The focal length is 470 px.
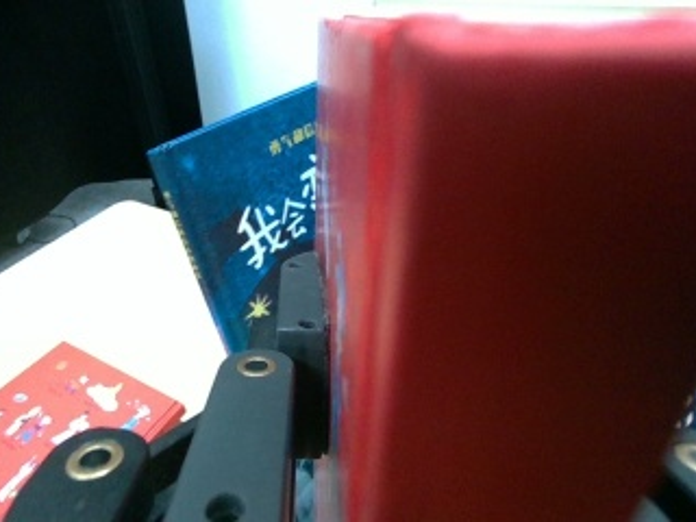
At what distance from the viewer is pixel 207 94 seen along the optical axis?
184.5 centimetres

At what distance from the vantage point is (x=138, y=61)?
1441 mm

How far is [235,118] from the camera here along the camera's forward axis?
224 mm

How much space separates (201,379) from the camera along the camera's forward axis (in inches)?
18.06

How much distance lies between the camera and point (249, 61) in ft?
5.433

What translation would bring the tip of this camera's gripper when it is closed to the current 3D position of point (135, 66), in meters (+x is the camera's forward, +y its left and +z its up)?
(1.332, 0.675, 0.628)

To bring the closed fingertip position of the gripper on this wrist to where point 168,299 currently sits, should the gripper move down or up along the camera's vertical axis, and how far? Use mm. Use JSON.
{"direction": "down", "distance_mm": 39}

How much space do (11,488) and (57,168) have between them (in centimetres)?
151.9

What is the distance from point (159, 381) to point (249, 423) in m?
0.436

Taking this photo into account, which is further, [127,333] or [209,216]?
[127,333]

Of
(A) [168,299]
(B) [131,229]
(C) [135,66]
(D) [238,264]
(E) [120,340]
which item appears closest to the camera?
(D) [238,264]

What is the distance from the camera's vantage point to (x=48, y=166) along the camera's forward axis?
1.533 metres

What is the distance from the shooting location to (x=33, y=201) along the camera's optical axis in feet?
4.996

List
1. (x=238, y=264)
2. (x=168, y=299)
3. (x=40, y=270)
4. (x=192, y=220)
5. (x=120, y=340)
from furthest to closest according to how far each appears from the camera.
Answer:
1. (x=40, y=270)
2. (x=168, y=299)
3. (x=120, y=340)
4. (x=238, y=264)
5. (x=192, y=220)

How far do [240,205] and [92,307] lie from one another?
1.326 feet

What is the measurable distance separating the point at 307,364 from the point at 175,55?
64.72 inches

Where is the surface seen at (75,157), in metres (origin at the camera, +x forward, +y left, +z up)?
(1.602, 0.977, 0.370)

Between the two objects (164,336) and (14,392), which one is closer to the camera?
(14,392)

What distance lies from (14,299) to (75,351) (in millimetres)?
173

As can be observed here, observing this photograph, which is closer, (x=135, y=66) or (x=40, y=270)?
(x=40, y=270)

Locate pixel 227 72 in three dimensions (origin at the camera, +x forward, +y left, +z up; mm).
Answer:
(1739, 455, 708)

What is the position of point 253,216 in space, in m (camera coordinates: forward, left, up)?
(0.243, 0.050, 0.023)

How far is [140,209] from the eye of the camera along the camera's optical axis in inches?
28.32

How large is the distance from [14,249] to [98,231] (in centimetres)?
130.4

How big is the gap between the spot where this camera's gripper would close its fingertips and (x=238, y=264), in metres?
0.140

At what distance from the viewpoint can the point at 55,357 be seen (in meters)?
0.449
